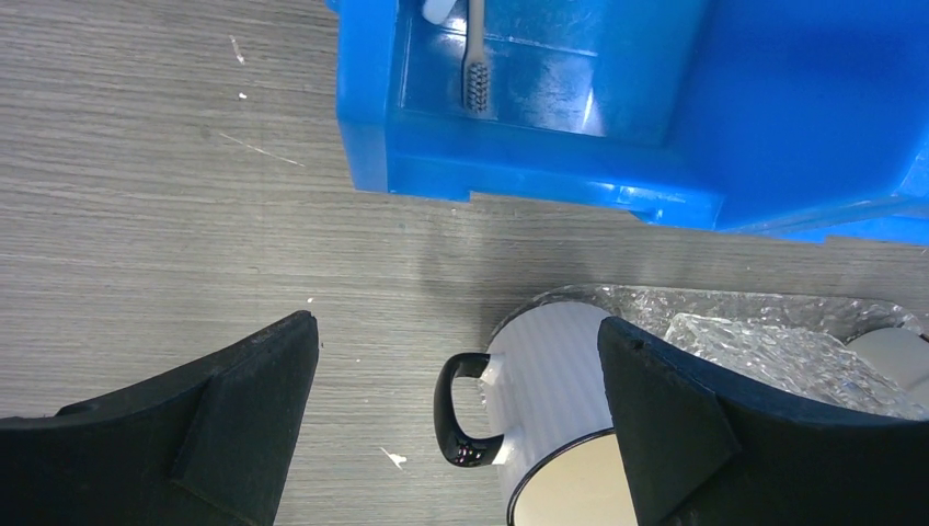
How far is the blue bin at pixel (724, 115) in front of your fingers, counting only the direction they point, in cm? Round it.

~8cm

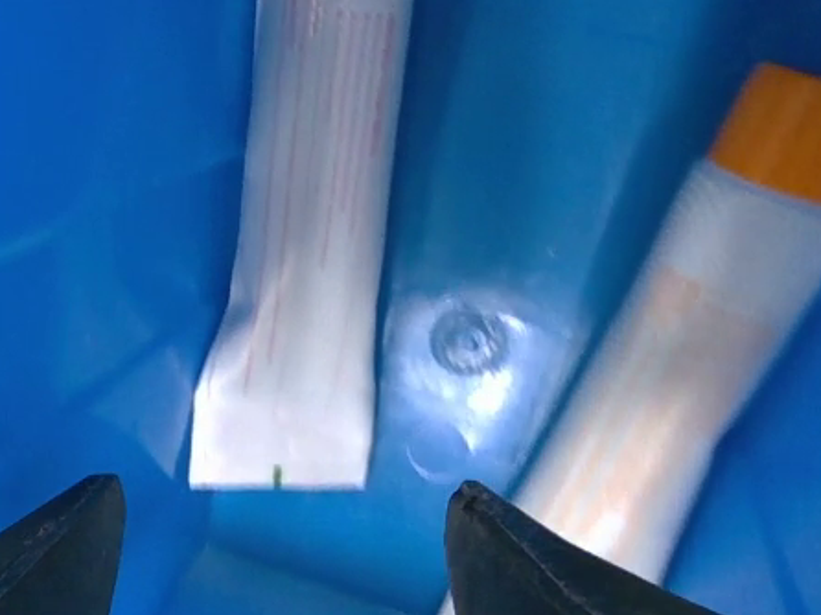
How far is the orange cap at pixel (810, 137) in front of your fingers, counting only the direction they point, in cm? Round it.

~4cm

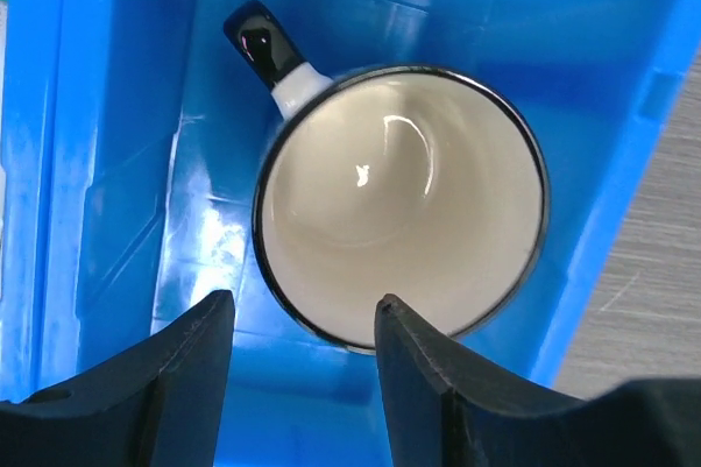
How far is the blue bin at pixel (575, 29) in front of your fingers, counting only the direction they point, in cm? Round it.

~7cm

